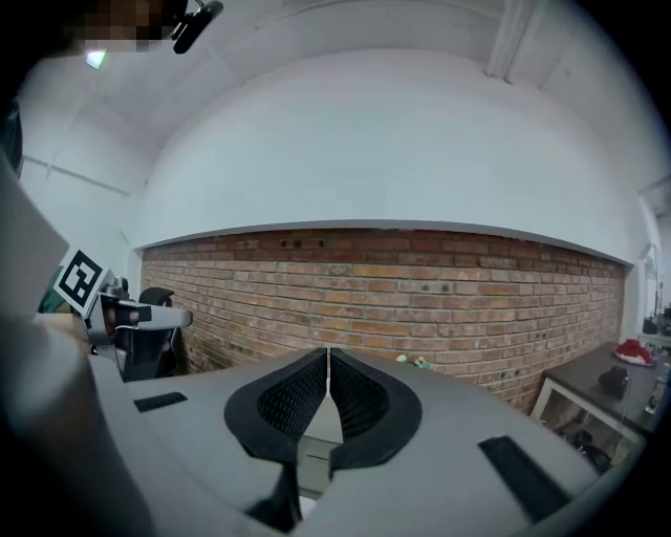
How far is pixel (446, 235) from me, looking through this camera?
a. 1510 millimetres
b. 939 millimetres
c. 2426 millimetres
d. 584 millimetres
d
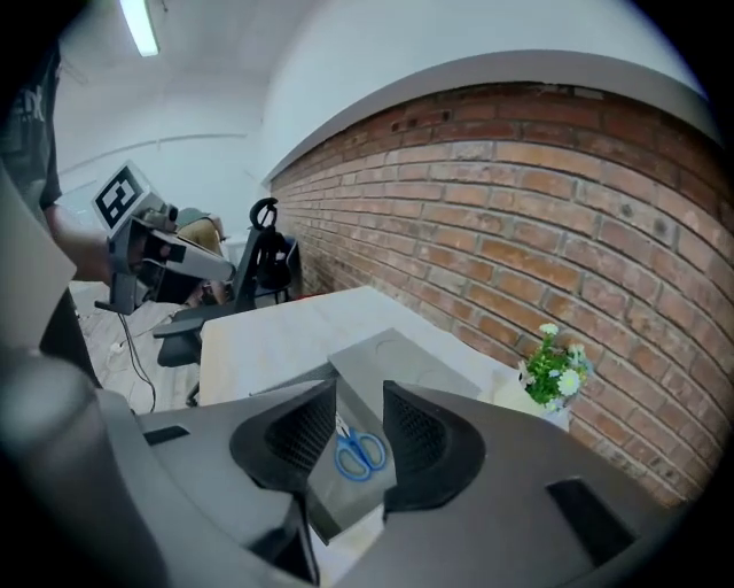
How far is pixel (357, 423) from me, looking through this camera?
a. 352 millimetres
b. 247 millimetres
b
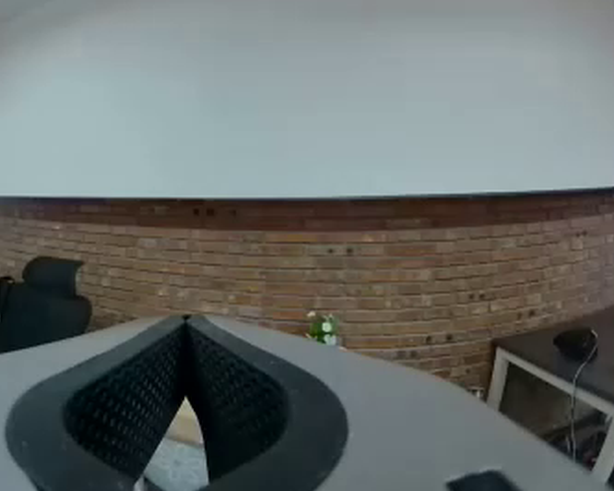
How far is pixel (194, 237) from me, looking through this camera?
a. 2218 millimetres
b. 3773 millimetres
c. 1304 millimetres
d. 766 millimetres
c
